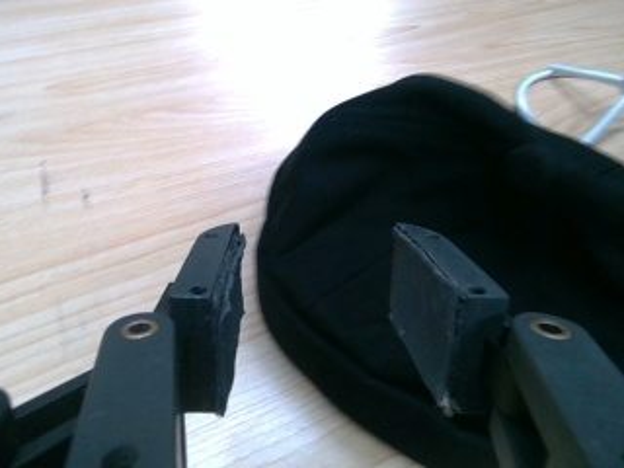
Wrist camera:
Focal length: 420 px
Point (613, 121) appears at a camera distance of 337 mm.
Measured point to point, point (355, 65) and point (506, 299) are 312 mm apart.
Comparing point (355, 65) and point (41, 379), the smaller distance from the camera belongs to point (41, 379).
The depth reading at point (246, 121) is 284 mm.
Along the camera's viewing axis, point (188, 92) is 297 mm out.
